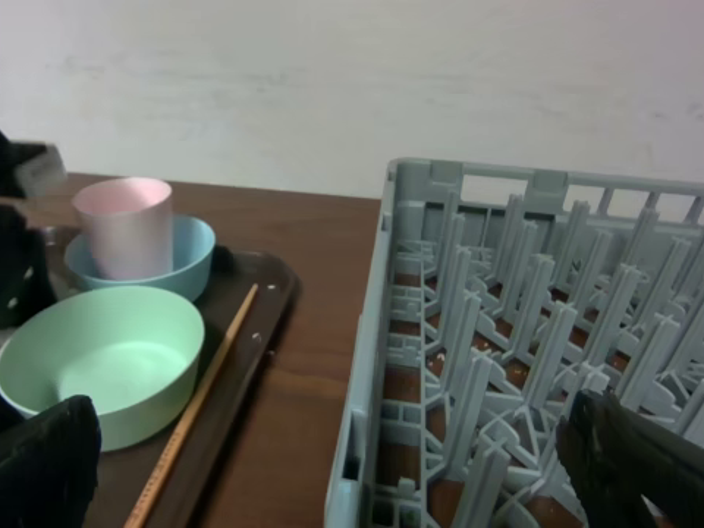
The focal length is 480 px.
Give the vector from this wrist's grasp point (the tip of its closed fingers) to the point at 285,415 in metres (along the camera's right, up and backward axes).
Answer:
(-0.037, -0.063, -0.210)

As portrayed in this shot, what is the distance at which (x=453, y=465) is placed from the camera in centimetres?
26.4

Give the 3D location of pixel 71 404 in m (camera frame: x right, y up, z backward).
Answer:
(-0.051, -0.026, -0.083)

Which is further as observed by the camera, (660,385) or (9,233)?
(660,385)

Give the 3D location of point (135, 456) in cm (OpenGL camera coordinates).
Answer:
(-12.4, -11.1, -26.5)

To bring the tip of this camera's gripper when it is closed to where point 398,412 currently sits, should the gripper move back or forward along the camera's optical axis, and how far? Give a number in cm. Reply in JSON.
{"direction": "forward", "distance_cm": 20.1}

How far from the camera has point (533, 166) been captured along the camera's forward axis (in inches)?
22.39

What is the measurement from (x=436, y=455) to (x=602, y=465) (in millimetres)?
197

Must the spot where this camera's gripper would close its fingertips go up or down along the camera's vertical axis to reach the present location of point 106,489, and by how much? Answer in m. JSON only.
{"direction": "down", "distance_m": 0.087}

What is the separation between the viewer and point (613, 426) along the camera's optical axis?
0.085 metres

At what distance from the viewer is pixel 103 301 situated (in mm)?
321

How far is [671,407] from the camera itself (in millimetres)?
310

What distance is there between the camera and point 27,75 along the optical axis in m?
0.586

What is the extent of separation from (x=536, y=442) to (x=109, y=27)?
24.19 inches

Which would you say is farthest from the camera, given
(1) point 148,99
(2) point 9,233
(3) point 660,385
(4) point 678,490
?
(1) point 148,99

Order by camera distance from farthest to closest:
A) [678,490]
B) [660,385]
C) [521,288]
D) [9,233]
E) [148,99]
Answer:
[148,99] > [521,288] > [660,385] > [9,233] > [678,490]

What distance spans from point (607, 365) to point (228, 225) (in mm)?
386

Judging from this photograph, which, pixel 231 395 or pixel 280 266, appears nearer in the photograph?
pixel 231 395

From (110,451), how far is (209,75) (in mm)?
450

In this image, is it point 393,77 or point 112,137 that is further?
point 112,137

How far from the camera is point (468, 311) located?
0.298 metres

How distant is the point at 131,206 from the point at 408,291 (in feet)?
0.805

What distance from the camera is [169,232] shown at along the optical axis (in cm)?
37.8

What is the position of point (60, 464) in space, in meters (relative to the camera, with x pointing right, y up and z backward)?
(-0.050, -0.035, -0.079)

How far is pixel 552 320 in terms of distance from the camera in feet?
0.912

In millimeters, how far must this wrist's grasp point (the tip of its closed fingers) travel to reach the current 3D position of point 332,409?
226

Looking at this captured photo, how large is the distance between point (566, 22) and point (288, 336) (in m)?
0.425
